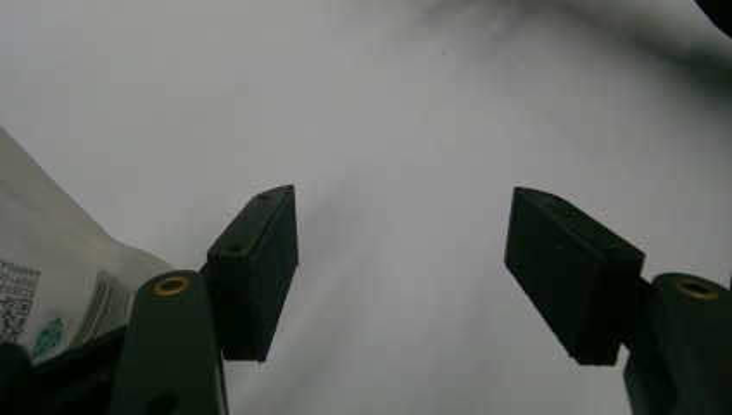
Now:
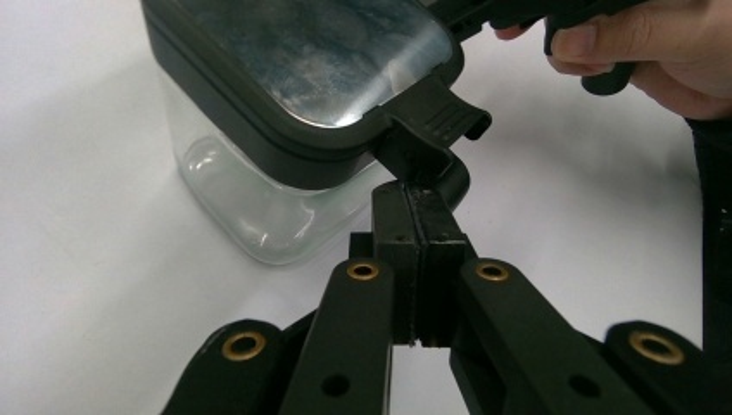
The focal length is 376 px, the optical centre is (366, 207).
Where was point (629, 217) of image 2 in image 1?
[663, 146]
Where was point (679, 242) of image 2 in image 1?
[715, 170]
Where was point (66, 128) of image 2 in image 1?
[193, 66]
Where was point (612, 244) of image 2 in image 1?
[643, 168]
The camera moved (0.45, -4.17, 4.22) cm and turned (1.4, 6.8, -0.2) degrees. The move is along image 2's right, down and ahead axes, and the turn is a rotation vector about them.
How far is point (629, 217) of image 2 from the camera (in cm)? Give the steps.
In image 1: (663, 146)
Lens distortion: small
Without the rotation = (663, 146) rotated by (-1.4, -6.8, 0.2) degrees = (596, 161)
Disparity in y = 161 − 217 = -56 px
Pixels from centre = 161 − 207 = -46 px
Depth = (focal length × move down − pixels from centre × move ahead) ÷ disparity = (376 × (-4.17) − (-46) × 4.22) ÷ (-56) = (-1567.92 − (-194.12)) ÷ (-56) = -1373.8 ÷ (-56) = 24.5 cm
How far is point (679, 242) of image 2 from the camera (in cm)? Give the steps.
In image 1: (715, 170)
Lens distortion: small
Without the rotation = (715, 170) rotated by (-1.4, -6.8, 0.2) degrees = (639, 183)
Disparity in y = 183 − 242 = -59 px
Pixels from centre = 183 − 207 = -24 px
Depth = (focal length × move down − pixels from centre × move ahead) ÷ disparity = (376 × (-4.17) − (-24) × 4.22) ÷ (-59) = (-1567.92 − (-101.28)) ÷ (-59) = -1466.64 ÷ (-59) = 24.9 cm
